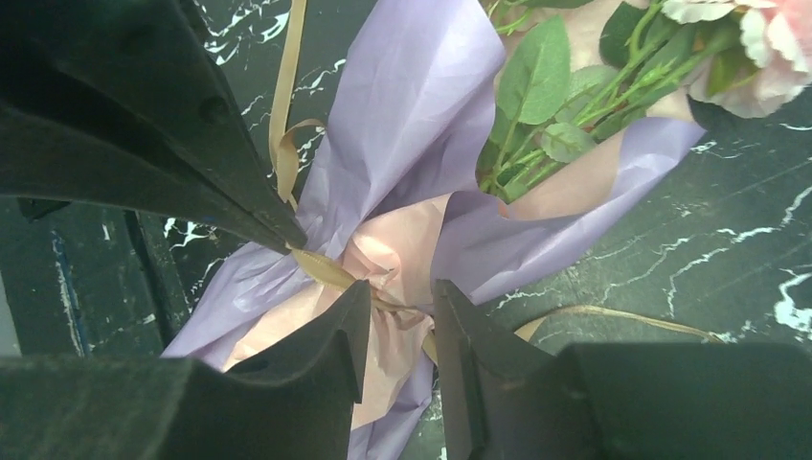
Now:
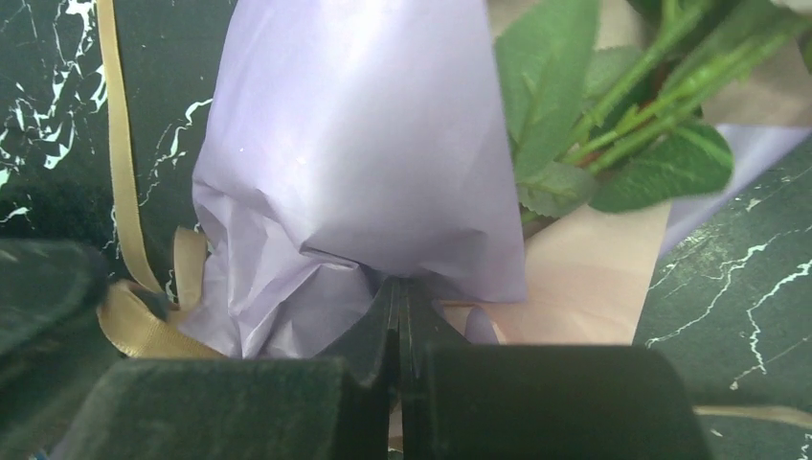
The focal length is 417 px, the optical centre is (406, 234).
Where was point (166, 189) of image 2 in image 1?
[298, 107]
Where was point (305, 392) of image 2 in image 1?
on the gripper
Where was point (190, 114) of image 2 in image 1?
[337, 65]
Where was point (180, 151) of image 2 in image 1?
[319, 87]
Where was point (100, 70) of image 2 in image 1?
[279, 17]
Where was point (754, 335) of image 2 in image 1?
[671, 292]
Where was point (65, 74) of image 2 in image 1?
[248, 11]
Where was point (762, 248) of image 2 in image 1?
[686, 240]
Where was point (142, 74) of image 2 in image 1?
[311, 29]
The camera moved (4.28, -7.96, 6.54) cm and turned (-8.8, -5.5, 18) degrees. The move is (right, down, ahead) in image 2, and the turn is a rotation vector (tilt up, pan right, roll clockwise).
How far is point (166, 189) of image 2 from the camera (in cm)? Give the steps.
Match in image 1: (298, 107)
Lens distortion: small
Without the rotation = (298, 107) rotated by (8.8, 5.5, -18) degrees = (290, 74)
Parallax in x = 290 - 166 = 124 px
Pixels from centre = 290 - 406 = -116 px
Depth = (focal length * move right - pixels from centre * move ahead) / parallax = (417 * 4.28 - (-116) * 6.54) / 124 = (1784.76 - (-758.64)) / 124 = 2543.4 / 124 = 20.5 cm
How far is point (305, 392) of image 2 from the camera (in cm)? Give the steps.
Match in image 1: it moves with the camera, so can't triangulate
Depth ~ 3.2 cm
